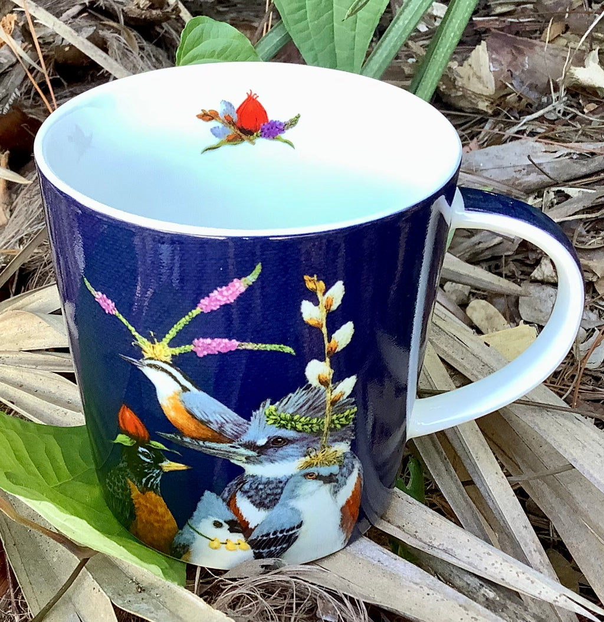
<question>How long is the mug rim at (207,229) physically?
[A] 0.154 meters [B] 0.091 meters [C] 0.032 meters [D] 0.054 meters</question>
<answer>[B]</answer>
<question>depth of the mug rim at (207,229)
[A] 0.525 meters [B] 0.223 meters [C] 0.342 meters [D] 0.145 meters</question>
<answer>[B]</answer>
